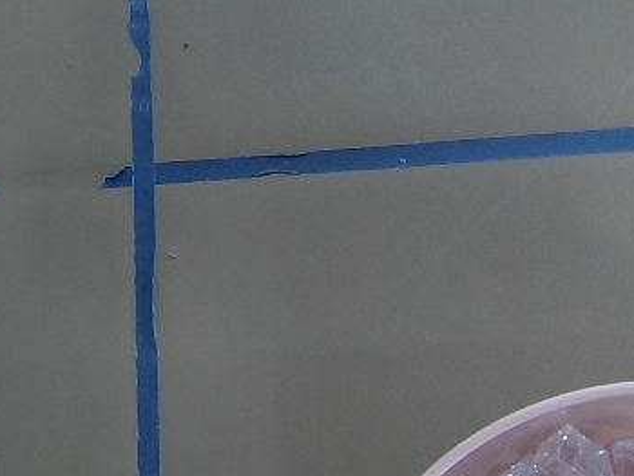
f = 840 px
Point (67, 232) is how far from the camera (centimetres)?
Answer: approximately 36.8 centimetres
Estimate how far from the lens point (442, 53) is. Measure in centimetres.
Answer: approximately 37.1 centimetres
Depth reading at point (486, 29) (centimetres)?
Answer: approximately 37.2 centimetres
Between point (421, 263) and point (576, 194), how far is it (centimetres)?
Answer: approximately 7.0 centimetres
